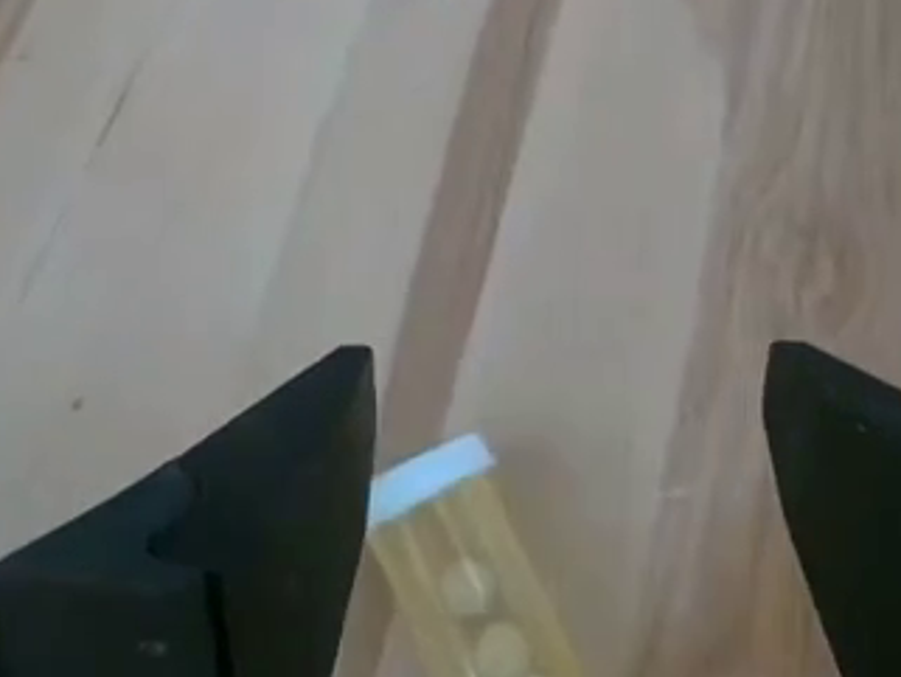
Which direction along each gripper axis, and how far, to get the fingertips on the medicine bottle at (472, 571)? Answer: 0.010m left; 0.059m down; 0.033m forward.
